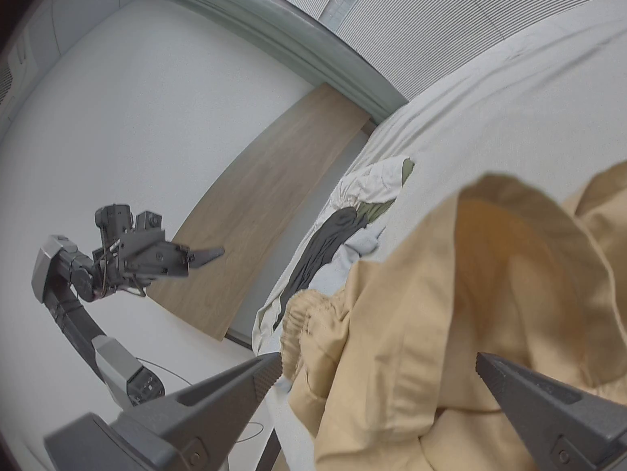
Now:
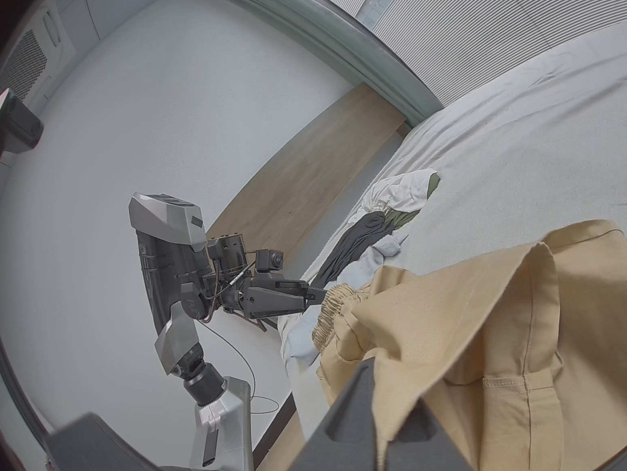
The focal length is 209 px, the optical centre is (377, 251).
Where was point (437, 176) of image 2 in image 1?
[410, 161]
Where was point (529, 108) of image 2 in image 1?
[503, 82]
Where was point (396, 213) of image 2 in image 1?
[368, 205]
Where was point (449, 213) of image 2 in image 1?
[432, 194]
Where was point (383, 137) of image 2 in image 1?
[347, 136]
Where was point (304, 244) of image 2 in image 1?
[271, 255]
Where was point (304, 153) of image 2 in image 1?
[266, 157]
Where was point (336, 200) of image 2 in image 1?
[303, 204]
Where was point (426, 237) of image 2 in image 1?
[408, 225]
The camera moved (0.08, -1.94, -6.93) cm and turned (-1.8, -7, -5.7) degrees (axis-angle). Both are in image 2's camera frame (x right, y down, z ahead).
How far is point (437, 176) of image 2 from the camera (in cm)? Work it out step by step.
Match in image 1: (410, 161)
Lens distortion: small
Corrected for the turn = (410, 161) rotated by (1.8, 7, 5.7) degrees = (447, 155)
Shift in y = 155 − 176 = -21 px
Pixels from centre = 155 − 251 = -96 px
Depth = (focal length × move down − pixels from centre × move ahead) ÷ shift = (209 × (-1.94) − (-96) × (-6.93)) ÷ (-21) = (-405.46 − 665.28) ÷ (-21) = -1070.74 ÷ (-21) = 51.0 cm
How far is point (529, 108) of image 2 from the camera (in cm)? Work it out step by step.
Match in image 1: (503, 82)
Lens distortion: too large to triangulate
Depth by eye ≈ 35.7 cm
